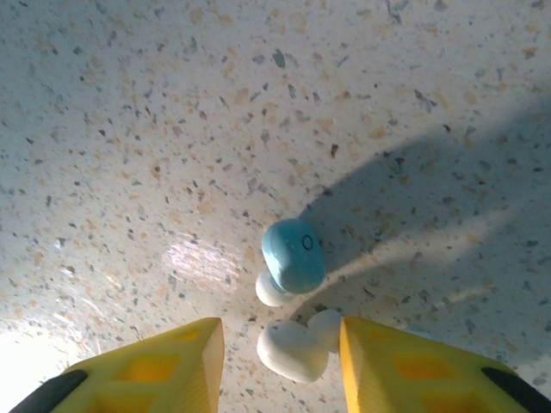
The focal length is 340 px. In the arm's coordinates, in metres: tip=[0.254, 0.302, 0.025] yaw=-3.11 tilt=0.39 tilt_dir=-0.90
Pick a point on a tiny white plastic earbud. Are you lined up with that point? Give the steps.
Tiny white plastic earbud: at (293, 351)
Where the gripper would land: (285, 326)
Offset right in the image ≈ 0.003 m
Offset up in the image ≈ -0.007 m
Image right, in the arm's axes = (cos(yaw), sin(yaw)) = (cos(-3.11), sin(-3.11)) = (-1.000, -0.032)
Image up, in the arm's axes = (-sin(yaw), cos(yaw)) = (0.032, -1.000)
Move = offset right × image right + offset up × image up = 0.003 × (-1.000, -0.032) + (-0.007) × (0.032, -1.000) = (-0.003, 0.007) m
Goal = tip + move = (0.254, 0.302) + (-0.003, 0.007) = (0.251, 0.309) m
Distance to move = √((-0.003)² + 0.007²) = 0.008 m
Lined up (within 0.02 m)? 0.008 < 0.02, so yes
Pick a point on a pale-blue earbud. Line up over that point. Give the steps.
Pale-blue earbud: at (294, 256)
Where the gripper would land: (285, 326)
Offset right in the image ≈ 0.004 m
Offset up in the image ≈ 0.023 m
Image right, in the arm's axes = (cos(yaw), sin(yaw)) = (cos(-3.11), sin(-3.11)) = (-1.000, -0.032)
Image up, in the arm's axes = (-sin(yaw), cos(yaw)) = (0.032, -1.000)
Move = offset right × image right + offset up × image up = 0.004 × (-1.000, -0.032) + 0.023 × (0.032, -1.000) = (-0.003, -0.023) m
Goal = tip + move = (0.254, 0.302) + (-0.003, -0.023) = (0.251, 0.279) m
Distance to move = √((-0.003)² + (-0.023)²) = 0.023 m
Already lined up (within 0.02 m)? 0.023 ≥ 0.02, so no
